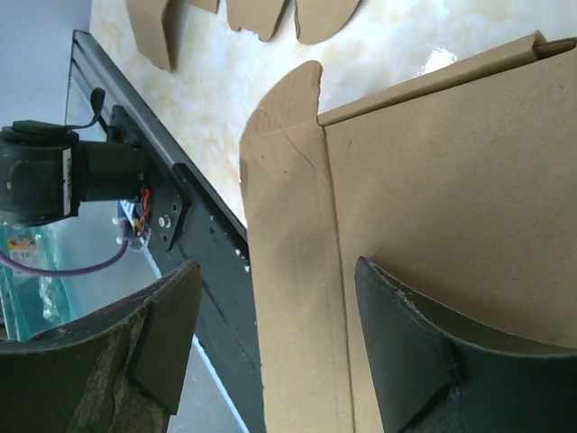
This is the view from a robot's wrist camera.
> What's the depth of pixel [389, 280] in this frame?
Somewhere near 118mm.
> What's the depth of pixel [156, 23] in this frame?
Somewhere near 321mm.
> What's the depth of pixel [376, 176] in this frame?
Somewhere near 139mm.
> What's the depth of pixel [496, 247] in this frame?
Somewhere near 112mm.
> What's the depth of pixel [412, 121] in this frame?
Somewhere near 126mm.
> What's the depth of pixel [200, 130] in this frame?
Somewhere near 315mm.
